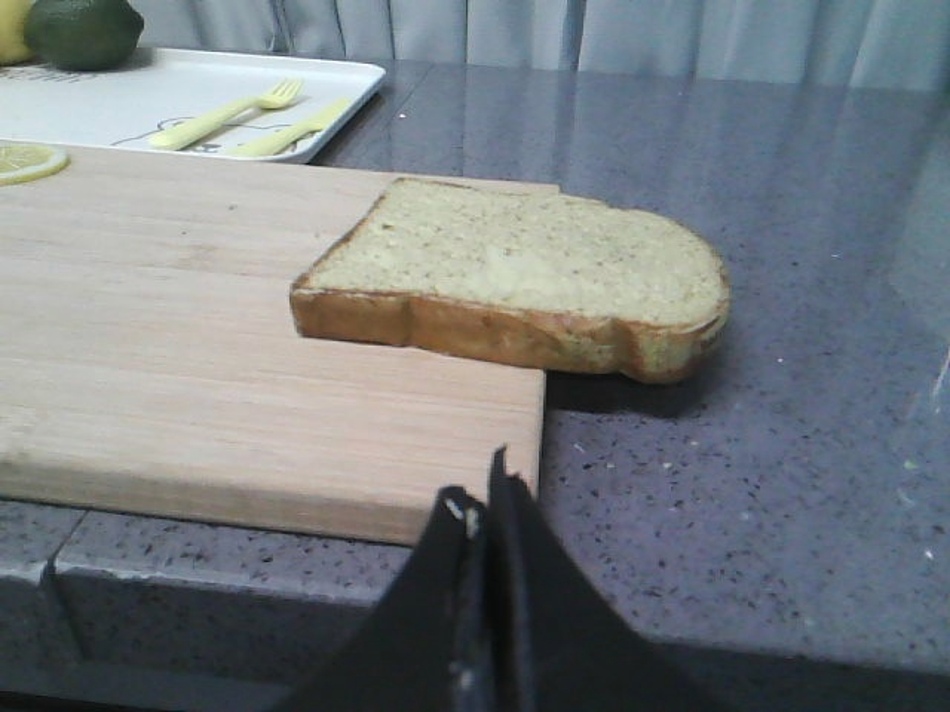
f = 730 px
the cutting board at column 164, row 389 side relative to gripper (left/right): Left.
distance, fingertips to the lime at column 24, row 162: 35.9 cm.
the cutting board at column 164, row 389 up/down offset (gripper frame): Down by 2.0 cm.
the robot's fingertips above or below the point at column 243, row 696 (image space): Above.
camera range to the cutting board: 21.9 cm.
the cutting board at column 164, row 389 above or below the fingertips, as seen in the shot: Above.
